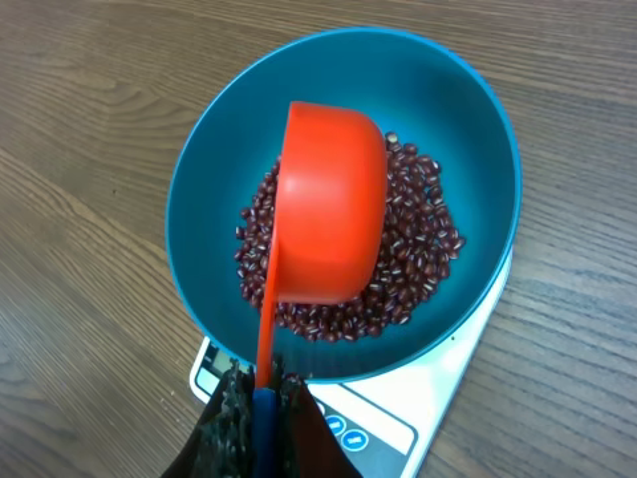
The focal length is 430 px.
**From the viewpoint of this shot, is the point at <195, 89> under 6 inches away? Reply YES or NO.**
NO

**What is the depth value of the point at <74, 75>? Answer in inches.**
17.6 inches or so.

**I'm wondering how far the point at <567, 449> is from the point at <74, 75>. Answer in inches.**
Estimated: 21.0 inches.

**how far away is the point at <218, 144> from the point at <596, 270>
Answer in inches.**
My estimate is 8.6 inches.

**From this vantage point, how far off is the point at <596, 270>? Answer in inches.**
9.7 inches from the camera.

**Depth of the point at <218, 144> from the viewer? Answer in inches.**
The camera is 9.5 inches from the point at <218, 144>.

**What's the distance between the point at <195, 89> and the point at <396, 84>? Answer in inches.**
I'd say 8.7 inches.

